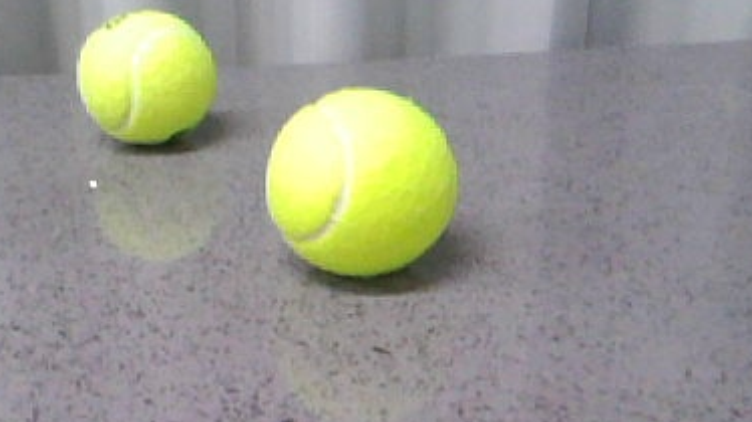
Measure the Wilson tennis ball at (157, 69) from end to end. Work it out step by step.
Physical size ≈ 6.3 cm
Opposite edges: (87, 105), (206, 46)
Size in pixels = √((206 − 87)² + (105 − 46)²) = 133 px
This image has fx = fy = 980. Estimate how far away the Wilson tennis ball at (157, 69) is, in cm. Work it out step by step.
Depth = focal length × physical size / size in pixels = 980 × 6.3 / 133 = 46.4 cm
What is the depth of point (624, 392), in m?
0.277
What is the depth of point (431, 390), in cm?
28.1
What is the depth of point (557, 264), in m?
0.352
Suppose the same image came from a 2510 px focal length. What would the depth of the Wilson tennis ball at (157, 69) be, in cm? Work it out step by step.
Depth = focal length × physical size / size in pixels = 2510 × 6.3 / 133 = 118.9 cm
